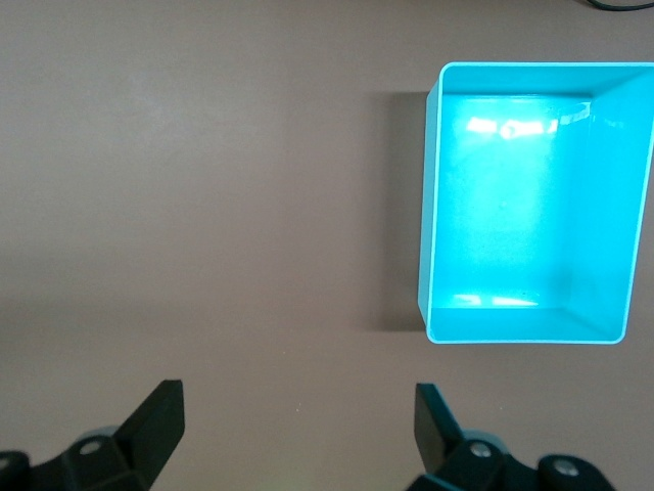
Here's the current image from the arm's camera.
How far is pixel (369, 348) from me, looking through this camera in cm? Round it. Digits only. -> 59
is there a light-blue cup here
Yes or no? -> no
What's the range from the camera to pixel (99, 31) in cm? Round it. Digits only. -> 51
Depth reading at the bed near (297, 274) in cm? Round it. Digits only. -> not found
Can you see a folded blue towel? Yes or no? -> no
